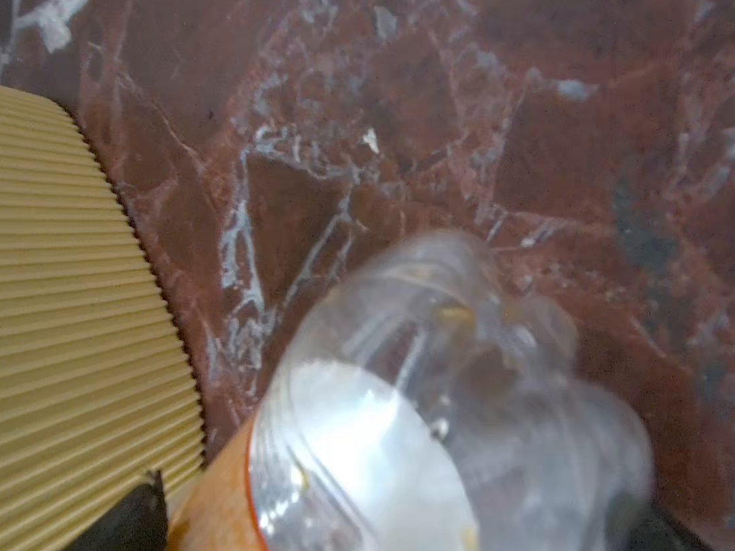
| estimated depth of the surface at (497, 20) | 4 inches |
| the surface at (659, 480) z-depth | 4 inches |
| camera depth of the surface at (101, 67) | 7 inches |
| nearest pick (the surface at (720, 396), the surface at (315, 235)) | the surface at (720, 396) |
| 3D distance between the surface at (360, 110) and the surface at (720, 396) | 4 inches |
